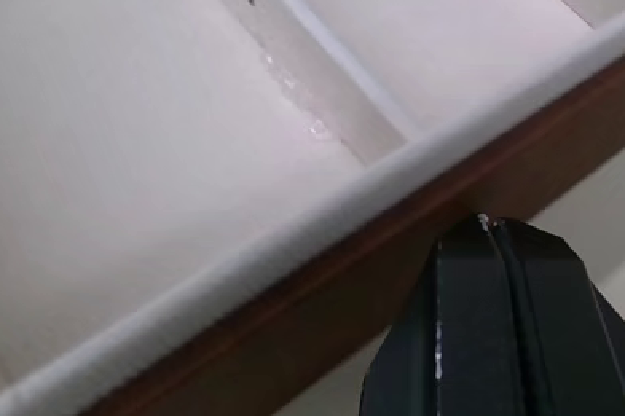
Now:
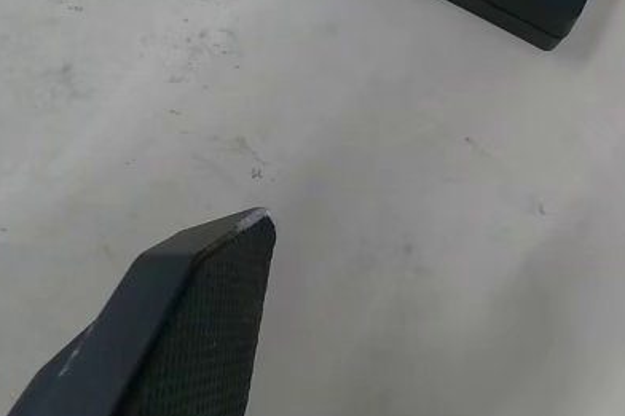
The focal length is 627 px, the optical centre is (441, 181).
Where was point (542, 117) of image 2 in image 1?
out of view
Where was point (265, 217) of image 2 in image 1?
on the gripper
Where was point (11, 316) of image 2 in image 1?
out of view
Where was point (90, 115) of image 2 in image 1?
out of view
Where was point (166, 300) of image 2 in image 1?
on the gripper
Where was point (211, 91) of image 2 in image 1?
out of view
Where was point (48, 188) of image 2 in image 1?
out of view
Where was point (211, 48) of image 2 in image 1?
out of view
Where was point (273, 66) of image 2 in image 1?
out of view
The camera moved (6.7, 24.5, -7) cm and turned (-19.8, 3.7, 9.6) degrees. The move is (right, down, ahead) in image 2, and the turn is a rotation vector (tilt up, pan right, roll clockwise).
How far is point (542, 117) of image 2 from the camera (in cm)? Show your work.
Same point in image 1: out of view, so can't triangulate
Estimated depth ≈ 16.2 cm
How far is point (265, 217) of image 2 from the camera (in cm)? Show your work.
Same point in image 1: it moves with the camera, so can't triangulate
Estimated depth ≈ 10.3 cm
